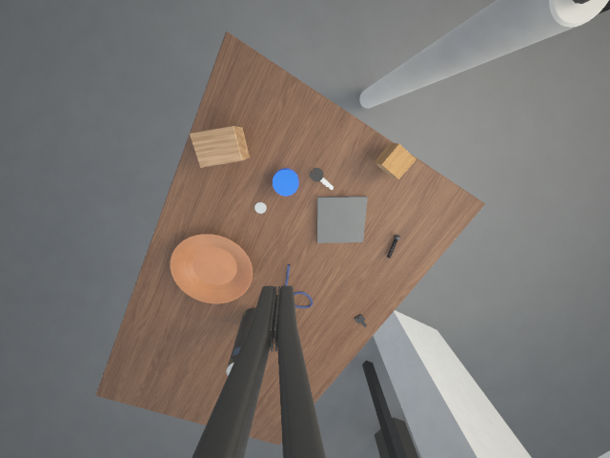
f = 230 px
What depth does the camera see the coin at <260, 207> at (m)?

~0.410 metres

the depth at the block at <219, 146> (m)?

~0.317 metres

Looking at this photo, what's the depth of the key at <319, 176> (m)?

~0.392 metres

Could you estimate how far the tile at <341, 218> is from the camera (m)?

~0.417 metres

